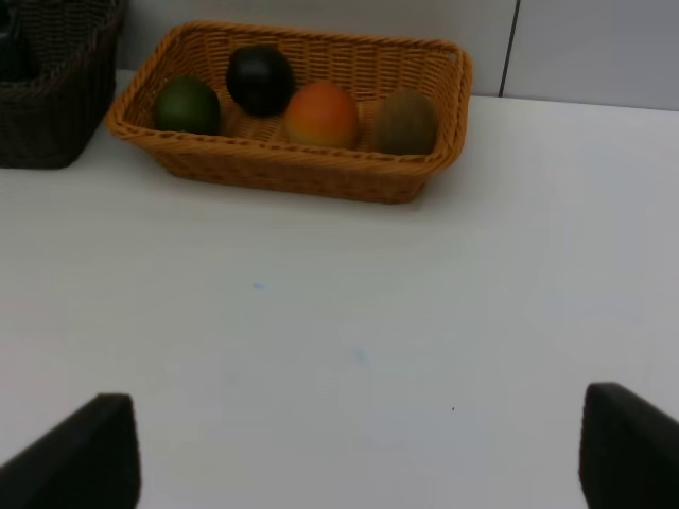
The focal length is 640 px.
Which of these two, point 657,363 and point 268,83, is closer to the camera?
point 657,363

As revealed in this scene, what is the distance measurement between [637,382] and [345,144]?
29.4cm

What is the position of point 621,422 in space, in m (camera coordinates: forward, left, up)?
(0.098, -0.042, -0.025)

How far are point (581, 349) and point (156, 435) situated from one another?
0.289 meters

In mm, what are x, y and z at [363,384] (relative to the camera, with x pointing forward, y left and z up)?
(431, -14, -86)

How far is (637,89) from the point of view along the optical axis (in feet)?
2.081

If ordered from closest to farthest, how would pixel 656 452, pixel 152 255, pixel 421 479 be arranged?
pixel 656 452 < pixel 421 479 < pixel 152 255

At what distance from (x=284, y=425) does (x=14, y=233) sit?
292 millimetres

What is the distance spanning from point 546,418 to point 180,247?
302 mm

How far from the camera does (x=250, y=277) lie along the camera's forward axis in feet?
1.634

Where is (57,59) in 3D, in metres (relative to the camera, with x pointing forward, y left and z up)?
(0.683, 0.298, 0.205)

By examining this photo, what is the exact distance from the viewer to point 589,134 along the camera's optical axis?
0.616 meters

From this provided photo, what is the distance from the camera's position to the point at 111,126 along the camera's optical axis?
0.529 m

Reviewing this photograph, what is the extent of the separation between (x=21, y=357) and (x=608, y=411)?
17.22 inches

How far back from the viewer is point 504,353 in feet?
1.468

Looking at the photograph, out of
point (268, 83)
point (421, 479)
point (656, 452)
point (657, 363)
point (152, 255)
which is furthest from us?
point (268, 83)

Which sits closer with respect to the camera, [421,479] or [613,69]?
[421,479]

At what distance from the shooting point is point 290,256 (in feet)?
1.684

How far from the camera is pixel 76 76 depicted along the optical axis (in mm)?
552

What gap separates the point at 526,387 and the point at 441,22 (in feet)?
1.215

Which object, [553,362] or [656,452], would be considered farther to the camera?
[553,362]

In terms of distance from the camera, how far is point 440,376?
43.5cm

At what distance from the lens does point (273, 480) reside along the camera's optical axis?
1.268ft
